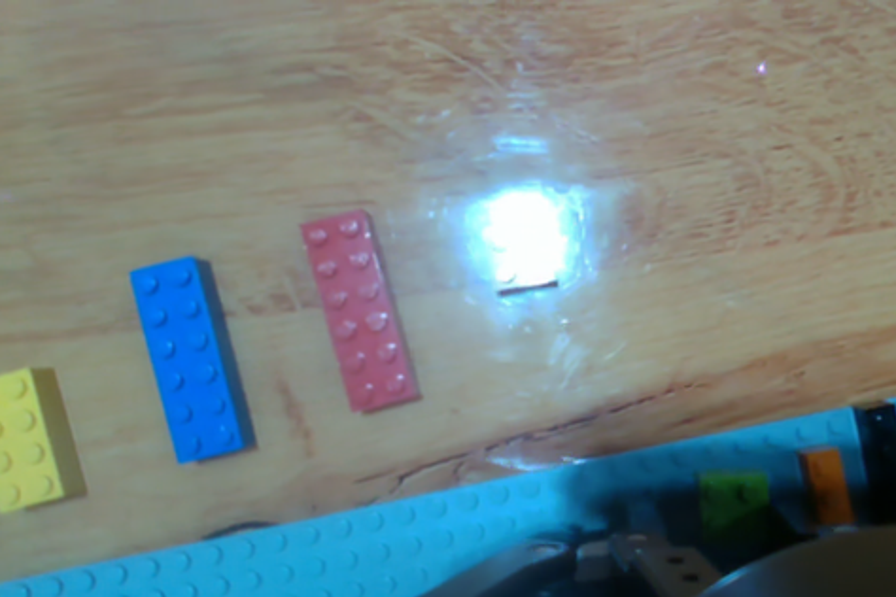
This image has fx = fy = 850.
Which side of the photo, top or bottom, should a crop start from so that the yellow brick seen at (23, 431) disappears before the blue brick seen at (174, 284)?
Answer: Bottom
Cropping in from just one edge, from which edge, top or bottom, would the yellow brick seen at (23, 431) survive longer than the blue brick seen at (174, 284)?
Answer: Top
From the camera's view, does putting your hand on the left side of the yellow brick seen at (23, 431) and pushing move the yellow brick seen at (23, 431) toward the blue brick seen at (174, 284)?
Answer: Yes
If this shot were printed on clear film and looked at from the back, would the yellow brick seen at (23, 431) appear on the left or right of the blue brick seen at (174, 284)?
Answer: Right
